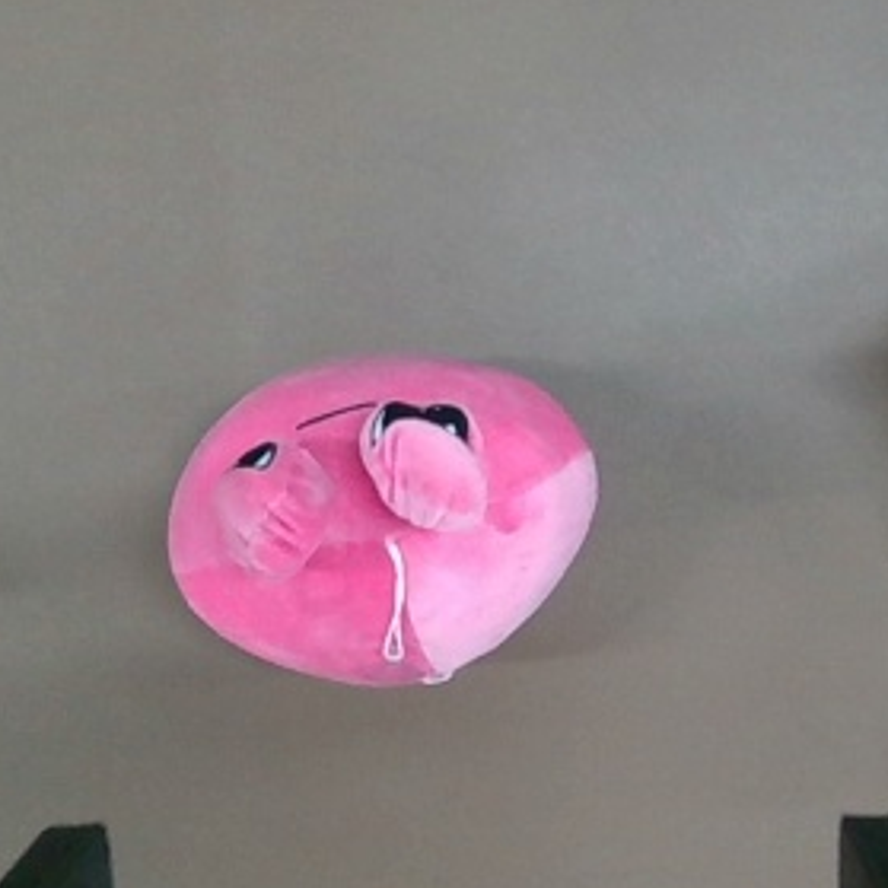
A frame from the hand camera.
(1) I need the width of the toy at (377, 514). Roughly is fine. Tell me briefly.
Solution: Approximately 17 centimetres.
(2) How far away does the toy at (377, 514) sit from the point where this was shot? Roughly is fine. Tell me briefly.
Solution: 48 centimetres or so.
